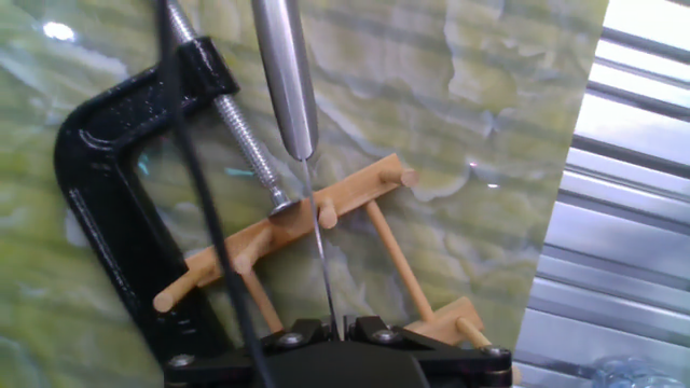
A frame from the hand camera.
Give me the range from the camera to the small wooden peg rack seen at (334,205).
approximately 33.0 cm

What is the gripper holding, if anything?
A thin metal rod or blade

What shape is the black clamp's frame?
The clamp's frame is shaped like a letter C.

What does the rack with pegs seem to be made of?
Light brown wood

